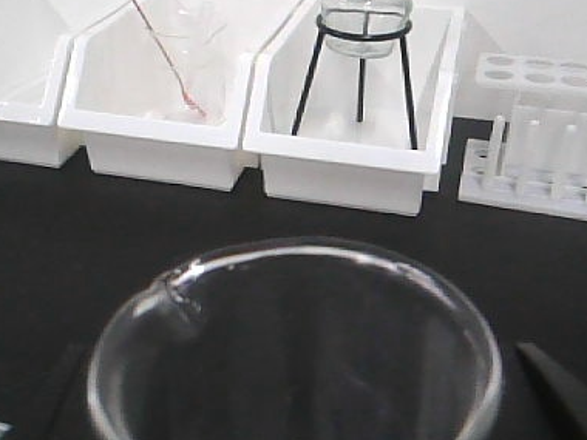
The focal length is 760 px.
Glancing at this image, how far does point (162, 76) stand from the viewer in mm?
742

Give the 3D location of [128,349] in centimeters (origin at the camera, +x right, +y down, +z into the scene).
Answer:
(-2.4, 1.9, 11.1)

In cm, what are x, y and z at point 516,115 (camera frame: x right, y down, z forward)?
(18.3, -8.6, 62.6)

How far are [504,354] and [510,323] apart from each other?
0.03 metres

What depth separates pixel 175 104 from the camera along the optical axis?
0.75m

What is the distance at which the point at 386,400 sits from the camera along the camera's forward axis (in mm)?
122

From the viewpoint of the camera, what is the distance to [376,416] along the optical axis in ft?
0.41

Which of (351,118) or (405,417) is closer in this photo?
(405,417)

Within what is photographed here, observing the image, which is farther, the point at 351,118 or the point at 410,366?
the point at 351,118

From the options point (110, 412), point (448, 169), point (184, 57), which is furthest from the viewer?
point (184, 57)

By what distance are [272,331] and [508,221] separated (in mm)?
518

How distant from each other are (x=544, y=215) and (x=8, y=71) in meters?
0.54

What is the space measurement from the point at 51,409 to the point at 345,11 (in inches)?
22.18

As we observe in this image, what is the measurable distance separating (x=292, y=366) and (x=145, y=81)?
2.092 ft

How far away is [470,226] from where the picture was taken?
60.6 cm

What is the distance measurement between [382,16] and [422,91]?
0.10 m

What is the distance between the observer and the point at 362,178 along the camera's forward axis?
0.60m

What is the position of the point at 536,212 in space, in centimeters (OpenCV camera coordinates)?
(19.9, -0.6, 62.6)

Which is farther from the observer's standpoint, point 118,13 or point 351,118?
point 351,118

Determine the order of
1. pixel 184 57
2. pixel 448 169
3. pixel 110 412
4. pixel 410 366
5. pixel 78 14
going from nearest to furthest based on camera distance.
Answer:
1. pixel 110 412
2. pixel 410 366
3. pixel 448 169
4. pixel 184 57
5. pixel 78 14

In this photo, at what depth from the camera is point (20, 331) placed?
1.629 feet

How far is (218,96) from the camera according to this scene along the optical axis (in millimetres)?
756

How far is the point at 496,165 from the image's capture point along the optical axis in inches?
26.24
